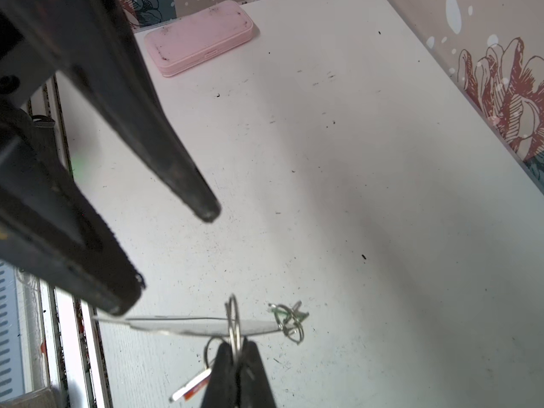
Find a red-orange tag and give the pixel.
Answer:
(200, 386)

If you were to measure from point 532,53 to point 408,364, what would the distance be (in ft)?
1.637

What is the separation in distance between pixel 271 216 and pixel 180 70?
310 mm

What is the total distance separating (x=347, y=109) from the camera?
53.8 cm

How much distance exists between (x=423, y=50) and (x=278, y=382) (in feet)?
2.066

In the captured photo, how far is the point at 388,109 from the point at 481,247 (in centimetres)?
25.5

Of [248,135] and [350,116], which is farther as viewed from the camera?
[350,116]

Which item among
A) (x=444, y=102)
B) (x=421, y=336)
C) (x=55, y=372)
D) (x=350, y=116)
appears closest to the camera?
(x=55, y=372)

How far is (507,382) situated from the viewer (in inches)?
16.49

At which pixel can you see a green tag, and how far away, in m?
(290, 318), 0.399 m

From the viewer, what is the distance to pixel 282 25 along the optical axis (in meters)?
0.591

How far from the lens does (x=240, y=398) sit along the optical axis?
74 mm

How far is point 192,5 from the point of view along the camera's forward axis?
61.9 cm

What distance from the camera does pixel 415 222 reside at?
0.479m

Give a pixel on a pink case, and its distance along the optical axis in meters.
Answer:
(200, 37), 0.517 meters

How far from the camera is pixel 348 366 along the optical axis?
39.6 centimetres

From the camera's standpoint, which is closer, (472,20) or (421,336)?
(421,336)

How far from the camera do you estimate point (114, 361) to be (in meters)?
0.356

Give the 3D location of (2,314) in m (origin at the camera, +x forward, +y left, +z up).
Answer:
(0.349, 0.362, -0.139)

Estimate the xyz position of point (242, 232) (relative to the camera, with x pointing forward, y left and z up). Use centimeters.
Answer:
(43.5, 4.7, -3.9)
